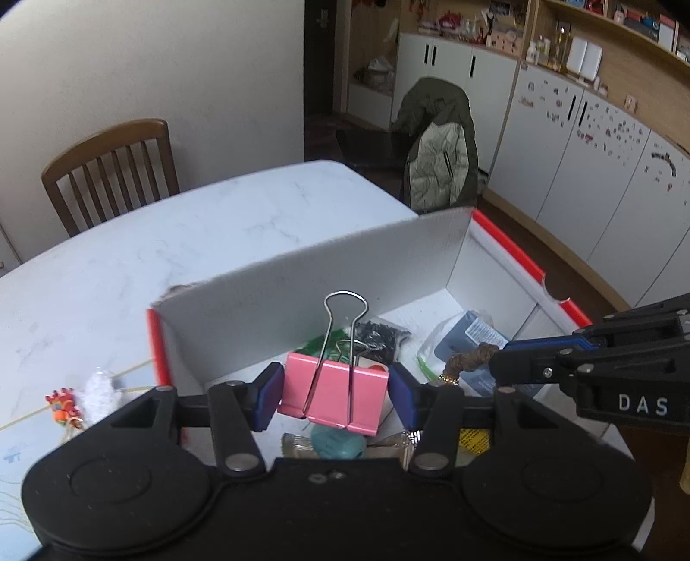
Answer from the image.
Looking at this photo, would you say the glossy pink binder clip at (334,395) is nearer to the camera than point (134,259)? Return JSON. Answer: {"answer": true}
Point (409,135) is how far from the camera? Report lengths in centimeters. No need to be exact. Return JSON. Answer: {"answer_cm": 138}
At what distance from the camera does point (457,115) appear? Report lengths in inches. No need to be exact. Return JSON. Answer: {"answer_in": 40}
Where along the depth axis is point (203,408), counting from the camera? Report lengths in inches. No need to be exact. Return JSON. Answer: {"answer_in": 4}
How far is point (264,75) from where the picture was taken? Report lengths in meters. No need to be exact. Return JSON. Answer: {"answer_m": 0.94}
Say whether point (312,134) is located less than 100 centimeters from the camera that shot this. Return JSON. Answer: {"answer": false}
